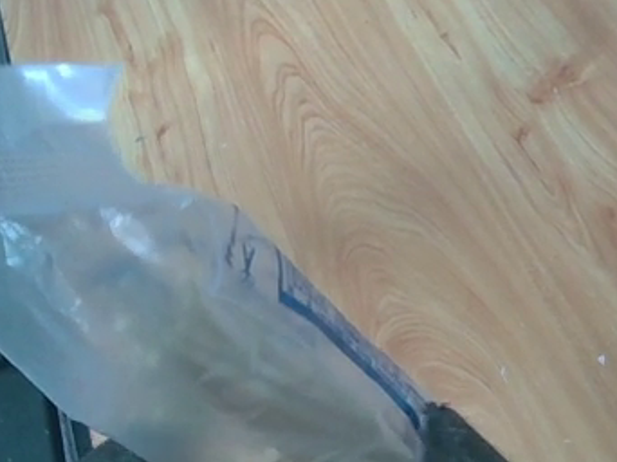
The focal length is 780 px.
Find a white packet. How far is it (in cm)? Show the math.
Location: (114, 277)
Edges: (53, 399), (223, 205)
Size in the image = sqrt((223 - 53)^2 + (399 - 205)^2) = 258 px
Real size: about 3.2 cm
Depth = focal length * real size / size in the image = 780 * 3.2 / 258 = 9.7 cm
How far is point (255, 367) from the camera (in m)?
0.103
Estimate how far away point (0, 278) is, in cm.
8.9
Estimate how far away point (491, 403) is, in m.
0.327
